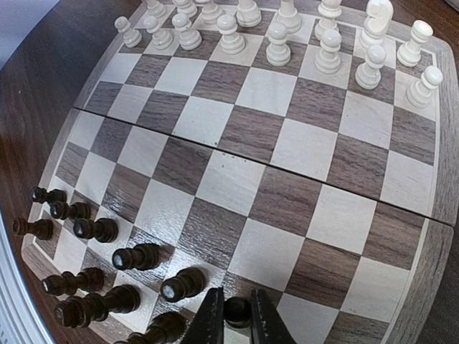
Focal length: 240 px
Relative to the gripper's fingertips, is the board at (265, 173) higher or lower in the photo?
Higher
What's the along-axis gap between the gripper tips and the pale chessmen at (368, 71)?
6.6 cm
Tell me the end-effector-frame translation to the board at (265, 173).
Right: 1.5 cm / up: 3.5 cm / forward: 5.1 cm
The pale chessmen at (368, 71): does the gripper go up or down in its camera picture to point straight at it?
Up
